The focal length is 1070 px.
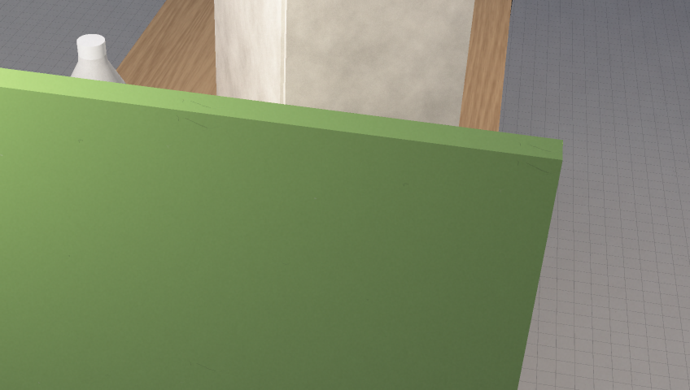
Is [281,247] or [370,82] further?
[370,82]

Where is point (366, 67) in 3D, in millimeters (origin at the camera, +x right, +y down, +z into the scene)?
(21, -126, 1056)

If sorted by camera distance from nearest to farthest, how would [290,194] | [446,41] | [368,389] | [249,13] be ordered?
[290,194] < [368,389] < [446,41] < [249,13]

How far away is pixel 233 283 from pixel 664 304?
5.917ft

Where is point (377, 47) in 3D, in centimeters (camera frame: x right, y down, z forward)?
(3.2, -14.4, 104.7)

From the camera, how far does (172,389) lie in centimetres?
70.7

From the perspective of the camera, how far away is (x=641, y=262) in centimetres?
239.1

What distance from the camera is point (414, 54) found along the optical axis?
3.489 feet

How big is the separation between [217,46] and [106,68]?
248mm

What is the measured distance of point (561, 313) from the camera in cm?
223.9

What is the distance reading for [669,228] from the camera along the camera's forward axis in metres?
2.500

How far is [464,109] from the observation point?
169.1 cm

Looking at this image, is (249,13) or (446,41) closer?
(446,41)

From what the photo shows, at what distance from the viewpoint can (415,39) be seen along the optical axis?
1.054 metres

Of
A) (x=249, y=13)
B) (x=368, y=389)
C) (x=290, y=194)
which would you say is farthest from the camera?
(x=249, y=13)

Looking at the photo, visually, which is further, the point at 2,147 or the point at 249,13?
the point at 249,13

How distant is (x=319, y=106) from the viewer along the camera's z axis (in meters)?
1.068

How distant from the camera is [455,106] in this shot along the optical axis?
111.5 cm

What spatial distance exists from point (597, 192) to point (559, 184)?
3.67 inches

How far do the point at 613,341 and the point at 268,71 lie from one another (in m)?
1.315

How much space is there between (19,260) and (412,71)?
0.518 metres

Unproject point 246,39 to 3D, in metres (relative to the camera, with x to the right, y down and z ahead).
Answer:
(-0.110, -0.173, 1.193)

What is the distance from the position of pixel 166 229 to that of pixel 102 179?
0.047 m
